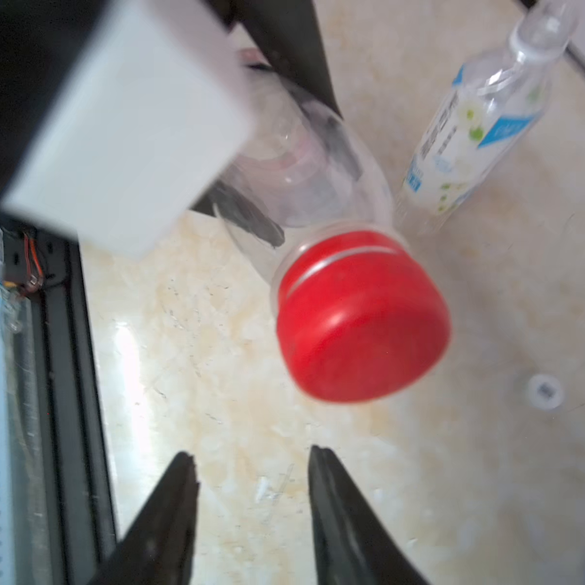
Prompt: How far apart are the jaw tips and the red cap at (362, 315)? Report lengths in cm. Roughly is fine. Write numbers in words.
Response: Six centimetres.

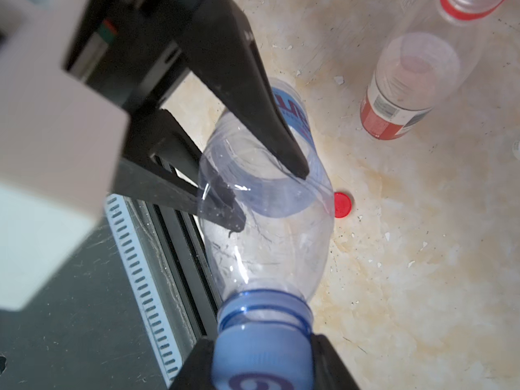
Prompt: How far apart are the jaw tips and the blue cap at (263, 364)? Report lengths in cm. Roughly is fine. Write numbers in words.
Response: Two centimetres.

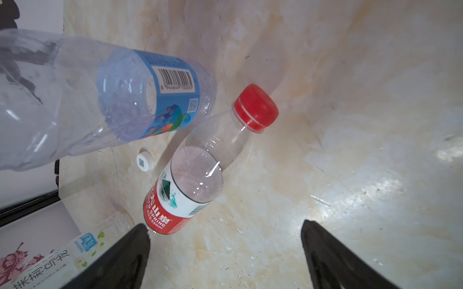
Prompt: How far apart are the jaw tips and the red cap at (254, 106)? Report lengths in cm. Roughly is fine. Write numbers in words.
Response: Eight centimetres.

